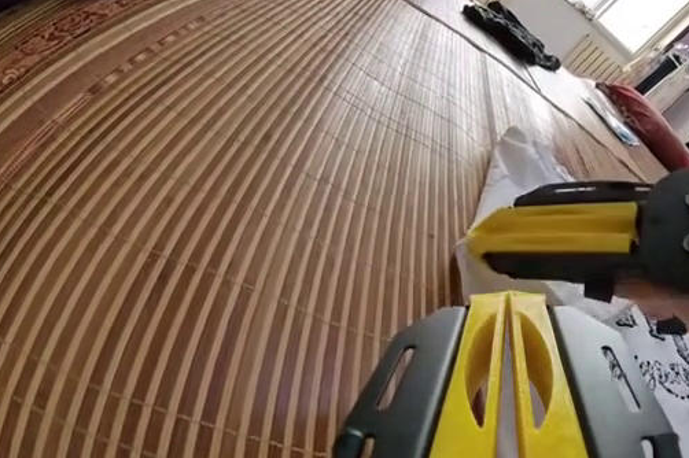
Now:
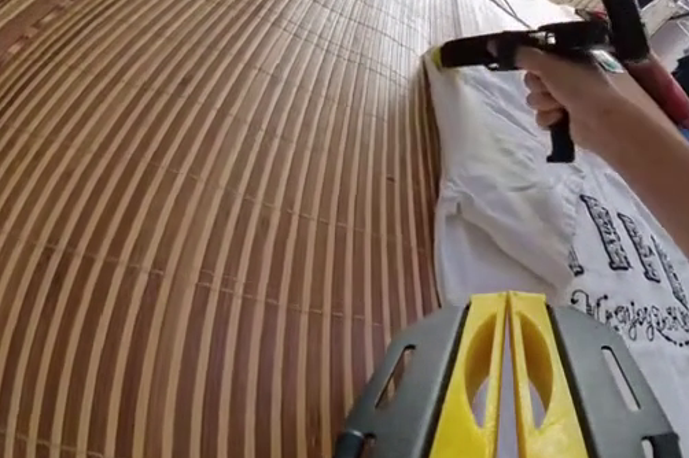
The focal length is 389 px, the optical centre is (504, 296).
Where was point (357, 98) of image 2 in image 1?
[404, 166]
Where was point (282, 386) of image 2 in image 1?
[339, 389]
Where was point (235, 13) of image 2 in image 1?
[303, 80]
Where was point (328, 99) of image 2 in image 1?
[380, 165]
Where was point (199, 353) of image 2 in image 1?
[276, 354]
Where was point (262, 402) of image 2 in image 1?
[323, 399]
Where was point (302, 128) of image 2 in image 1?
[361, 188]
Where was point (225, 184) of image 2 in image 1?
[300, 227]
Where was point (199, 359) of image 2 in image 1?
[276, 360]
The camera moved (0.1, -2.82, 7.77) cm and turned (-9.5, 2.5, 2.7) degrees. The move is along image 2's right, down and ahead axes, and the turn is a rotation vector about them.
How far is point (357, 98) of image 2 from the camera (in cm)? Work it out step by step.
In image 1: (404, 166)
Lens distortion: too large to triangulate
Depth by eye ≈ 45.1 cm
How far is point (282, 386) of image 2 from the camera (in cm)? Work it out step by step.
In image 1: (339, 389)
Lens distortion: too large to triangulate
Depth by eye ≈ 24.7 cm
